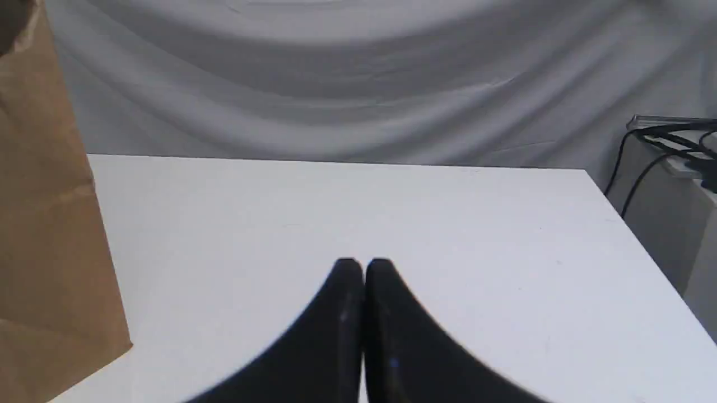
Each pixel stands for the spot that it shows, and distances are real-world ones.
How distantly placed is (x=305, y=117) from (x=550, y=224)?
31.63 inches

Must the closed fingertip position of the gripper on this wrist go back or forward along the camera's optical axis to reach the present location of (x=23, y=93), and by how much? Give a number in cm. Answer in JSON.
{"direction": "forward", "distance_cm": 15.5}

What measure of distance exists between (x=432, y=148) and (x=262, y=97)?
0.434m

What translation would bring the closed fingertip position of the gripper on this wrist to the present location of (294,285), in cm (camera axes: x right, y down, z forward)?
(-6.1, 7.1, 33.3)

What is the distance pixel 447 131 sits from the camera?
1.241m

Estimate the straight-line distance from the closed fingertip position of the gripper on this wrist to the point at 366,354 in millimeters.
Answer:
22

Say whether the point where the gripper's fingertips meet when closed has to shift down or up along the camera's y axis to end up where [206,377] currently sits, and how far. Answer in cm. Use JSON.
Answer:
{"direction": "down", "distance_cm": 11.5}

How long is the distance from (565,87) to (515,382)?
94.9cm

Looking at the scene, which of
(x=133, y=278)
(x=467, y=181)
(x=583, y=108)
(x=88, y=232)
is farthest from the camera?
(x=583, y=108)

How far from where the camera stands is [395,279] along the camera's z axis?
10.4 cm

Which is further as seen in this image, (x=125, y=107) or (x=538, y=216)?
(x=125, y=107)

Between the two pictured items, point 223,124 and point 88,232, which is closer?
point 88,232

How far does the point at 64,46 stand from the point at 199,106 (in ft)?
1.115

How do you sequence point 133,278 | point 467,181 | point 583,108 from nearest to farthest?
point 133,278, point 467,181, point 583,108

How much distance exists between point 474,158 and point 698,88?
0.506 m

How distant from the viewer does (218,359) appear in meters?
0.379

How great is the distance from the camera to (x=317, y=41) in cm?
113.1

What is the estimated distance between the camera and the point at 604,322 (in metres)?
0.413

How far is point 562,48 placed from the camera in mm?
1118

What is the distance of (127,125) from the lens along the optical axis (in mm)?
1315

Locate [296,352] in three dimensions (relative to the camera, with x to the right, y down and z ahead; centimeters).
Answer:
(-1.0, 2.6, 7.4)

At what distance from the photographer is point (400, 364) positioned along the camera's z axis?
7.1 cm

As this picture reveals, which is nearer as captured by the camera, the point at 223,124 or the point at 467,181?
the point at 467,181

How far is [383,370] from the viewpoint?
7.2 cm

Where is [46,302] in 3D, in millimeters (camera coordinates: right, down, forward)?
(-199, 82, 323)

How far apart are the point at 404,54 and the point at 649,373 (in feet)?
2.860

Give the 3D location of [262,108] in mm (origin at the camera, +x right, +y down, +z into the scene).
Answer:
(-246, -157, 1243)
